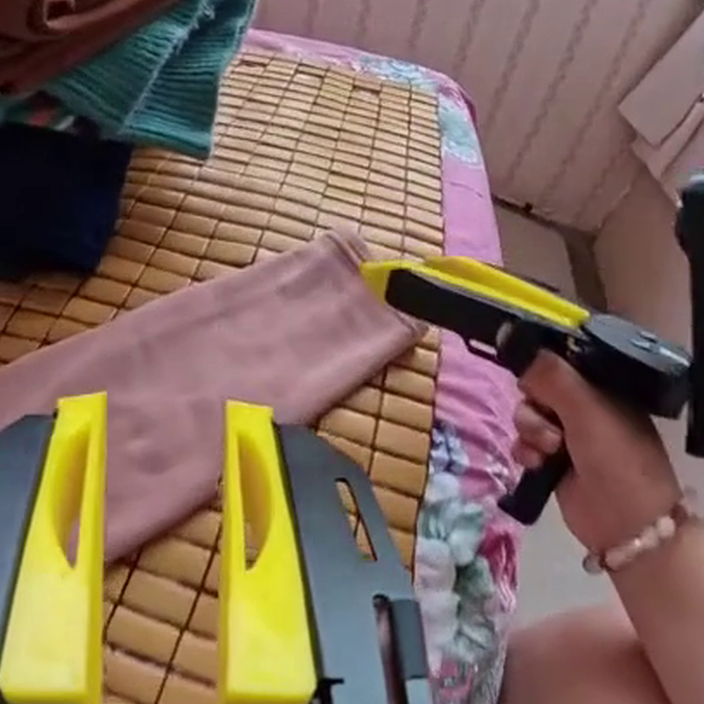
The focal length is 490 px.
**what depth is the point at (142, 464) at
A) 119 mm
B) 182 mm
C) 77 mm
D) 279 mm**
D

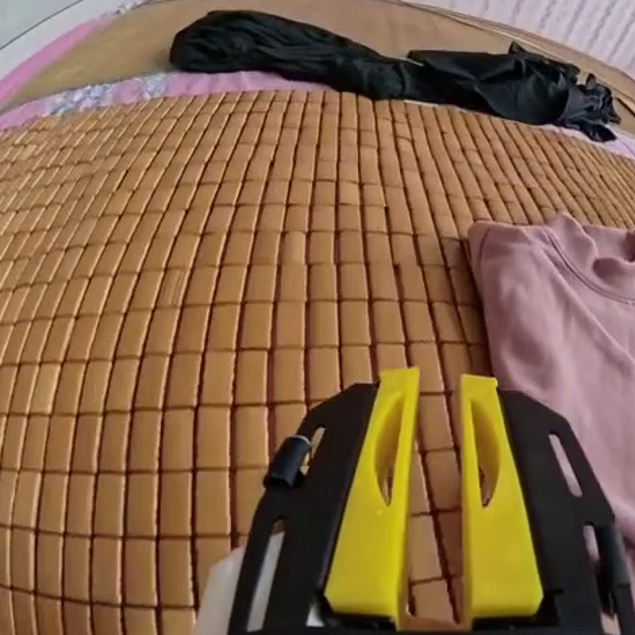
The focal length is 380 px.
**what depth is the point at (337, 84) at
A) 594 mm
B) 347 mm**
A

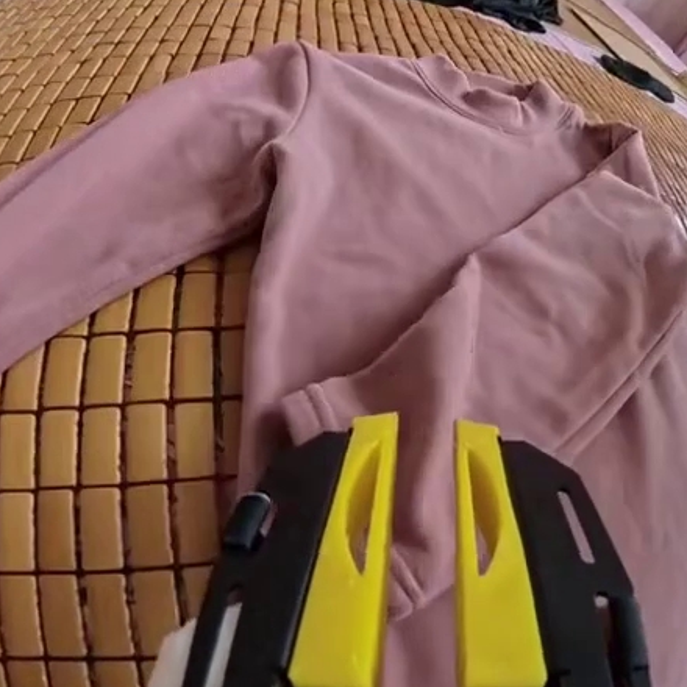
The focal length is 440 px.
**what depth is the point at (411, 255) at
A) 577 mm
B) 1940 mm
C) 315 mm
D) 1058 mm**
C

